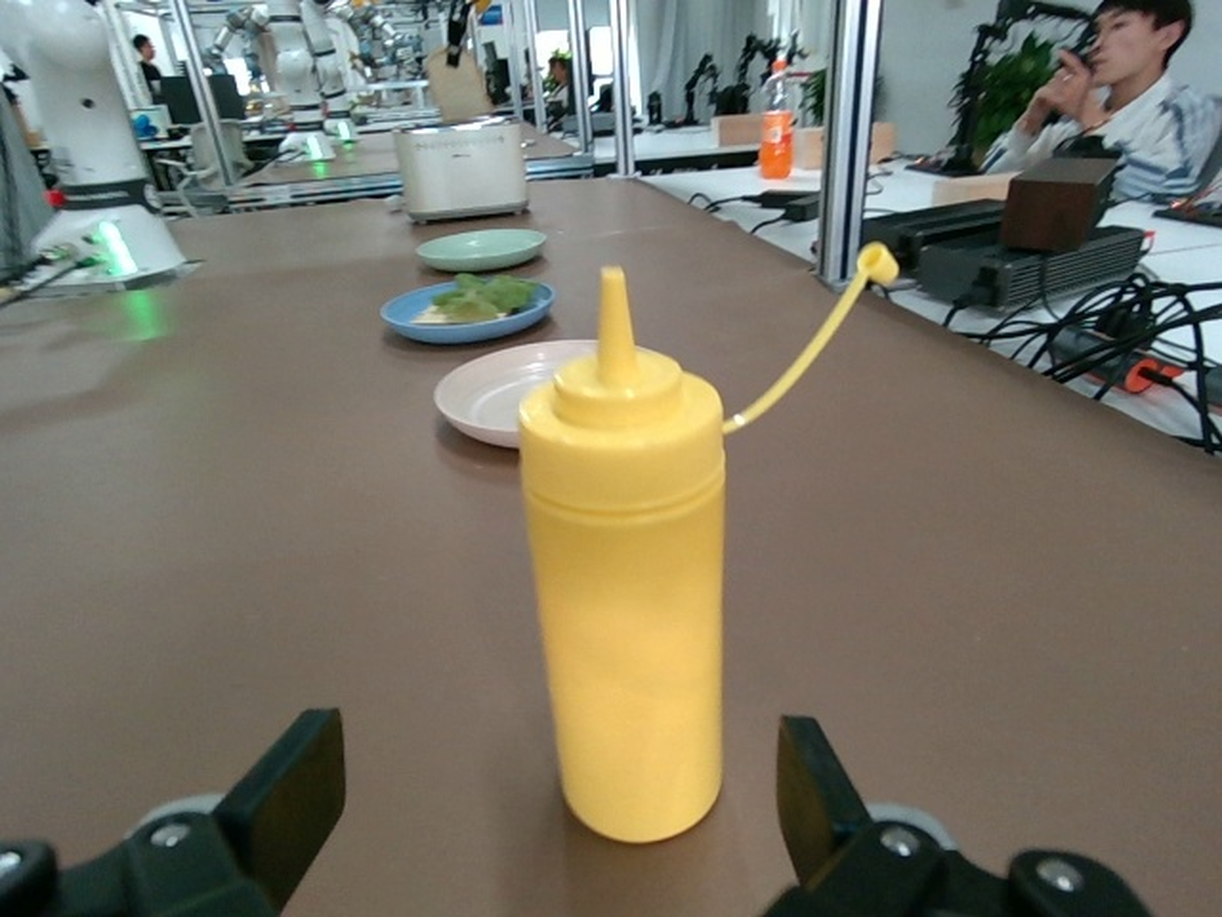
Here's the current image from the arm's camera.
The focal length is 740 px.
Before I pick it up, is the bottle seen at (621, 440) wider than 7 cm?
nope
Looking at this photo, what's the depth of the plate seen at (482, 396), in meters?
The estimated depth of the plate seen at (482, 396) from the camera is 0.638 m.
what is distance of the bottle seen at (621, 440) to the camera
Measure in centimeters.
The estimated depth of the bottle seen at (621, 440) from the camera is 19.4 cm.
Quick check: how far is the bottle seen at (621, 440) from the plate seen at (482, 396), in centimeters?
Between the bottle seen at (621, 440) and the plate seen at (482, 396), the distance is 46.2 cm.
